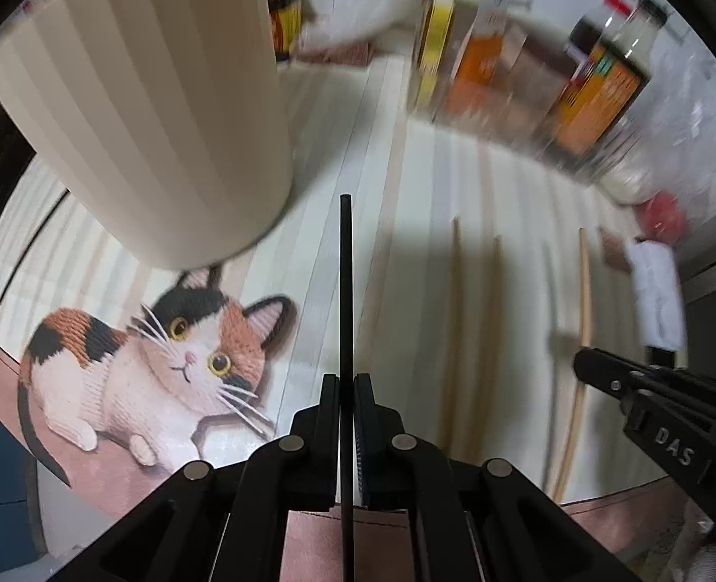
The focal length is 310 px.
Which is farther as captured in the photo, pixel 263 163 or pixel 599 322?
pixel 599 322

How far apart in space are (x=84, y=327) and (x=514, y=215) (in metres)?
0.384

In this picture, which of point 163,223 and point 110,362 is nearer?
point 163,223

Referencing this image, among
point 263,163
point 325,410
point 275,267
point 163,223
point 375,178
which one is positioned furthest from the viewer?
point 375,178

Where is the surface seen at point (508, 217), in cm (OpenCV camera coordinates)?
(13.2, -6.5, 24.2)

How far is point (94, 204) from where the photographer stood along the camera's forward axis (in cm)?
11.4

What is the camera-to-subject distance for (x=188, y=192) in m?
0.133

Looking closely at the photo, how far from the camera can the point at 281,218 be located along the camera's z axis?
0.221 metres

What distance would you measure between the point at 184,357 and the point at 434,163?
0.838ft

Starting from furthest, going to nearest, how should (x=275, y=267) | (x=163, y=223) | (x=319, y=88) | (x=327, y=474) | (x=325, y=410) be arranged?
1. (x=319, y=88)
2. (x=275, y=267)
3. (x=163, y=223)
4. (x=325, y=410)
5. (x=327, y=474)

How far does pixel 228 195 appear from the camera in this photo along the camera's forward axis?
0.156 meters

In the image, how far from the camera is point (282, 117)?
0.575 ft

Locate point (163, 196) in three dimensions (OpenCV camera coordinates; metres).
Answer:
(-0.096, -0.048, 0.126)

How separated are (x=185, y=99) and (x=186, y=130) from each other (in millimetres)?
15

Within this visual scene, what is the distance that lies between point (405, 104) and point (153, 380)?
0.339m

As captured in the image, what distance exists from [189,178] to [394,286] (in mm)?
146

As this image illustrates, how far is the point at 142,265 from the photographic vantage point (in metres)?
0.200

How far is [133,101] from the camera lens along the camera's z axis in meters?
0.074

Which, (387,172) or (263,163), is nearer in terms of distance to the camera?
(263,163)

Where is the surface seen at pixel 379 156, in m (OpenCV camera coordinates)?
(0.019, -0.117, 0.248)

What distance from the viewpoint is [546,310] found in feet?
0.715

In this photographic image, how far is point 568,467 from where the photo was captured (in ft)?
0.583

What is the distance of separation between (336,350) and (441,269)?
0.315 ft
